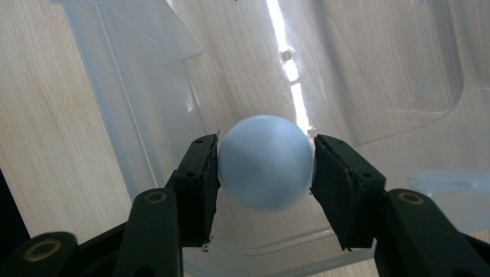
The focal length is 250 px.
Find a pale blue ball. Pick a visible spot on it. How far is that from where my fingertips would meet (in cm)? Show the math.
Where the fingertips would meet: at (264, 157), depth ≈ 11.2 cm
Pale blue ball: at (266, 159), depth ≈ 8.9 cm
Forward = object depth - fingertip depth = 8.9 - 11.2 = -2.3 cm
Right of the fingertips ≈ -0.1 cm
Down from the fingertips ≈ -0.1 cm
Distance = sqrt(forward^2 + right^2 + down^2) = sqrt((-2.3)^2 + (-0.1)^2 + (-0.1)^2) = 2.3 cm
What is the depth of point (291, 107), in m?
0.170
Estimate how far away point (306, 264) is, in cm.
18.3
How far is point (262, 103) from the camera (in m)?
0.170
